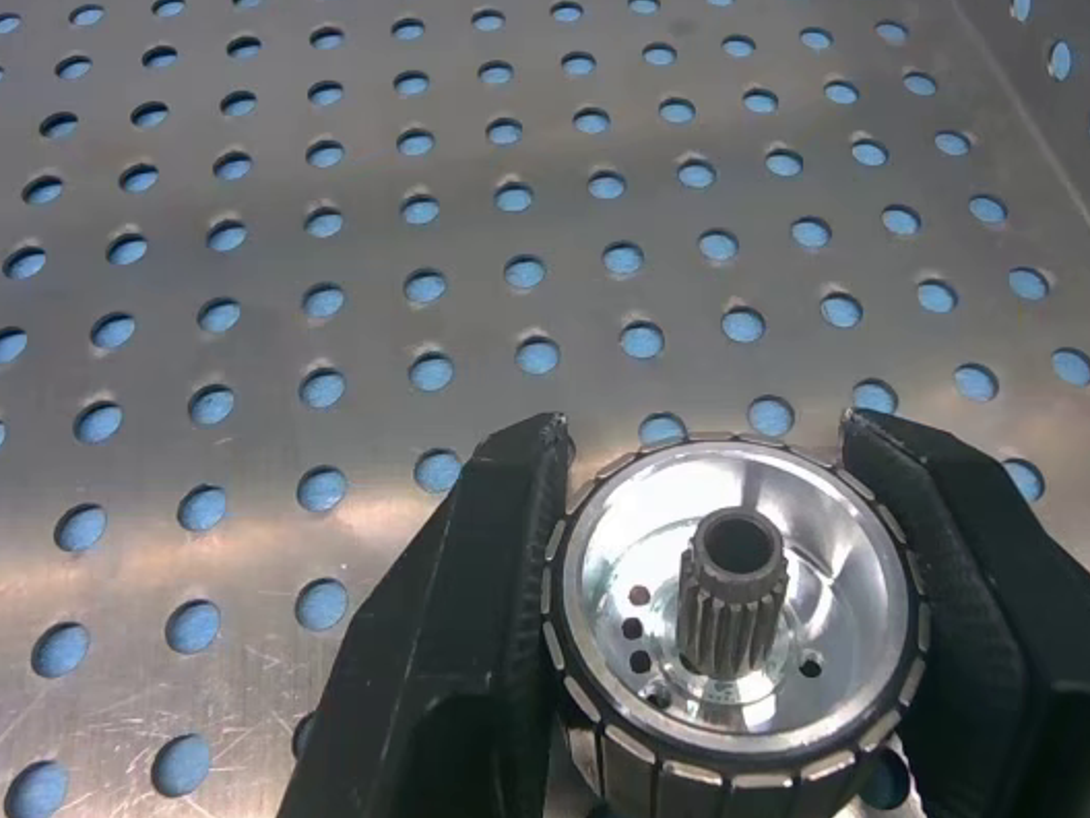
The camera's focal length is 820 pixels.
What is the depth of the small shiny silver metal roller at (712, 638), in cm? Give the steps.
Real size ~ 3.3 cm
Endpoints: (546, 638), (917, 638)
Size in the image = 917 - 546 = 371 px
Depth = focal length * real size / size in the image = 820 * 3.3 / 371 = 7.3 cm
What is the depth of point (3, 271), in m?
0.14
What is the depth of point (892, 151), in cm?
15.8
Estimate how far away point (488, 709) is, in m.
0.06
